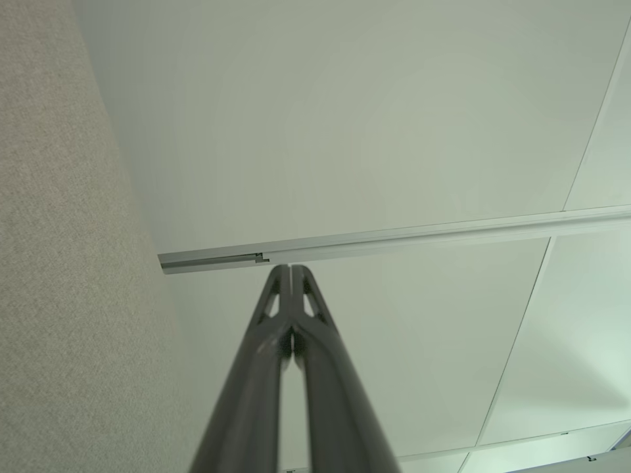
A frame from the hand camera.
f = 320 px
When you look at this picture and think about how far things are from the camera, which would you say is nearer, point (10,358) or point (35,182)? point (10,358)
When you look at this picture and think about how far things are from the camera, which would you say is nearer, point (296,31) or point (45,313)? point (45,313)
When you look at this picture and think about how far things are from the camera, which would you say is nearer, point (27,54) or point (65,19)? point (27,54)
Looking at this photo, what's the depth of point (71,438) in centimeters? Number only. 20.2
How far apart, point to point, are point (45,313) and point (296,31) in centimeters? Number only. 50.4
Work out how far point (65,19) is from point (10,358). Give it in centimeters. Number only. 25.9
